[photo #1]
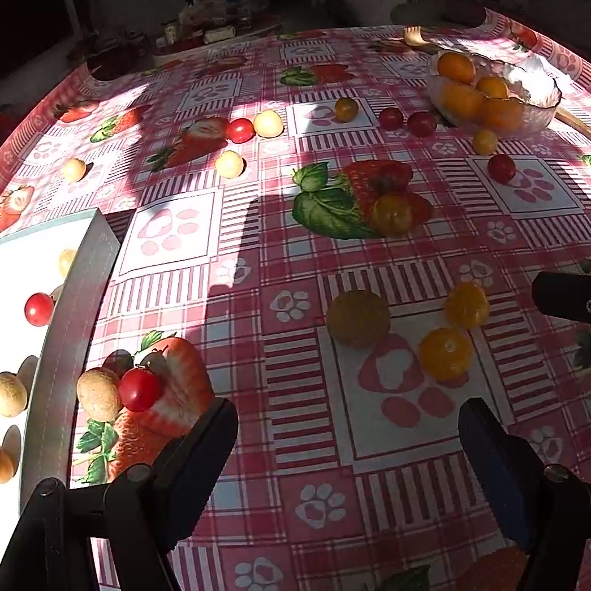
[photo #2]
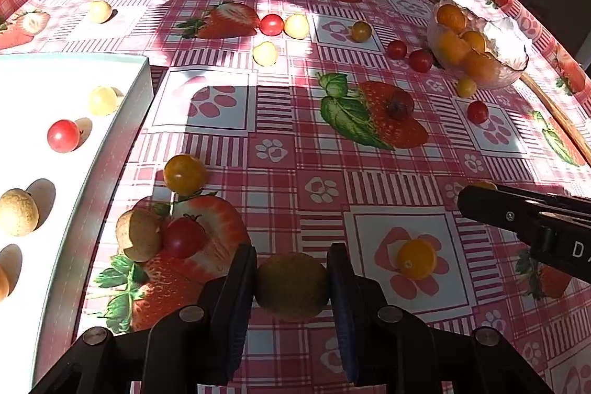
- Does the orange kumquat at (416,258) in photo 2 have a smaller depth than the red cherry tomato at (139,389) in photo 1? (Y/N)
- N.
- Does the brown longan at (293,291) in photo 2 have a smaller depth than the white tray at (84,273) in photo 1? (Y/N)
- Y.
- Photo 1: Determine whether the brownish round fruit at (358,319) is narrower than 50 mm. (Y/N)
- Y.
